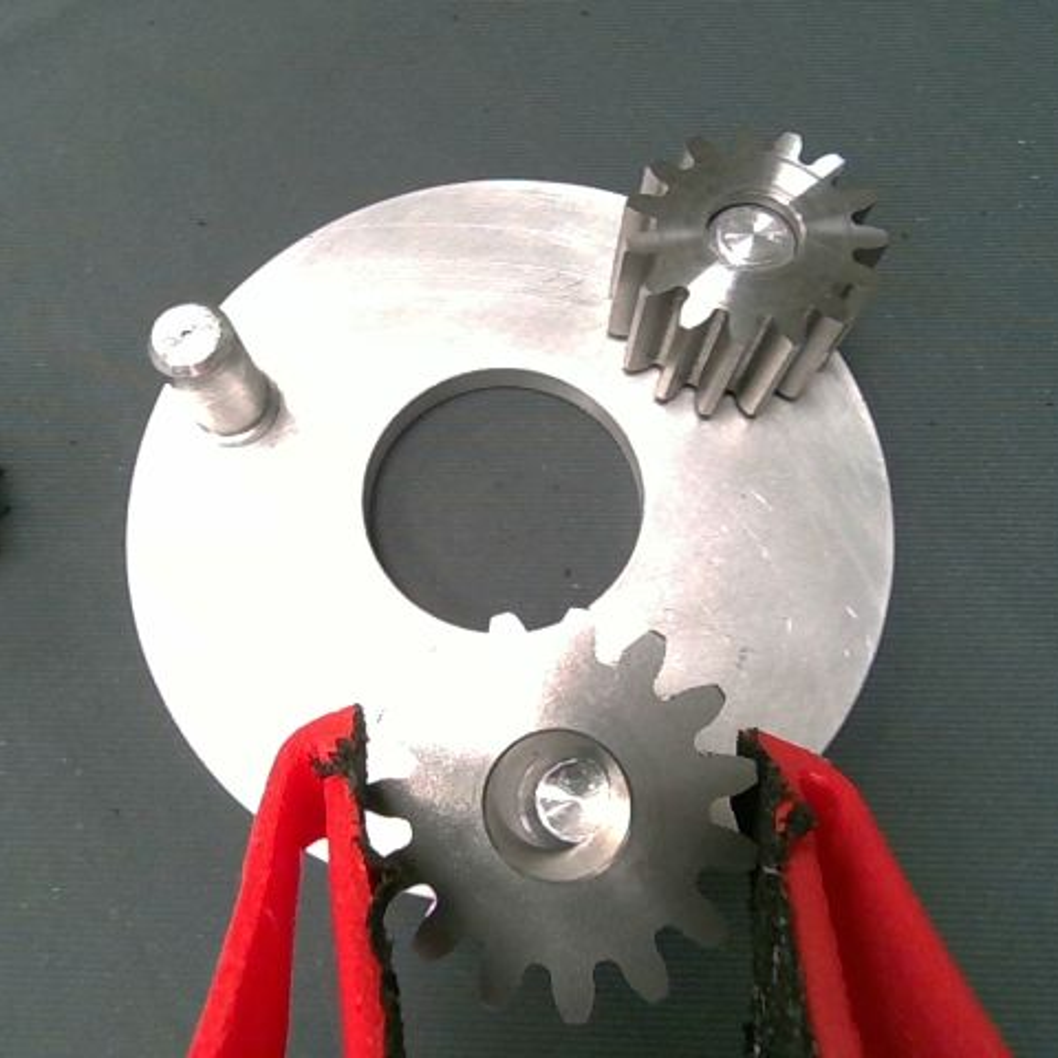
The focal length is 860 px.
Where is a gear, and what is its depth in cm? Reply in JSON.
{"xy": [746, 254], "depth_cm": 13.3}
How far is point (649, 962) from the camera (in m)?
0.08
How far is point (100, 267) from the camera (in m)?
0.17
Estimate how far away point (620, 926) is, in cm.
8.1
